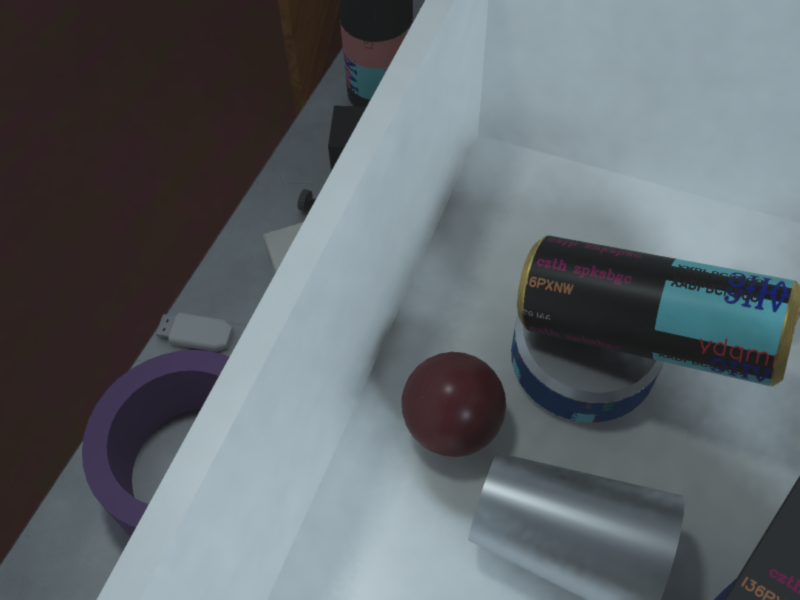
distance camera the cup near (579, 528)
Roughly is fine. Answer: 0.42 metres
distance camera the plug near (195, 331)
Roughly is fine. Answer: 0.55 metres
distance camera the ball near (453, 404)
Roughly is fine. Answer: 0.47 metres
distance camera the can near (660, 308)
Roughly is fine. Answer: 0.44 metres
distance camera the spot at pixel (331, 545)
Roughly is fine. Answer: 0.48 metres
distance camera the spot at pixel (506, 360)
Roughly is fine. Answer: 0.54 metres
